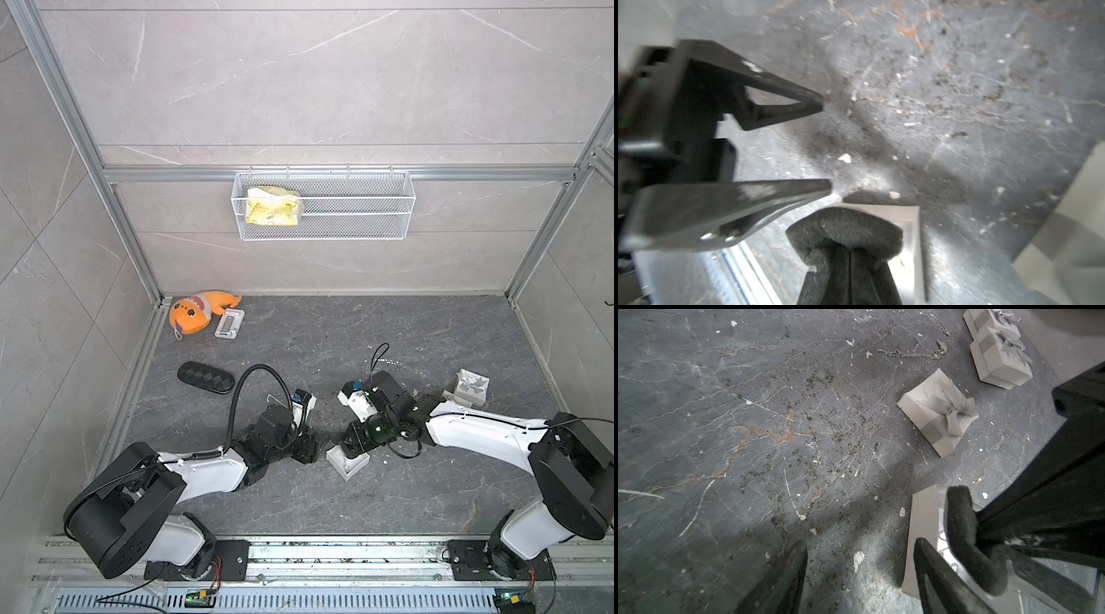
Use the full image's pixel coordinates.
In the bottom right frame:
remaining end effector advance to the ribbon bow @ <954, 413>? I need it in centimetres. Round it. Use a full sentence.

For the fingertips to be even with the ribbon bow @ <954, 413>, the arm must advance 11 centimetres.

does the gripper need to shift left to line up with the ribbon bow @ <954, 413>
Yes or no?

no

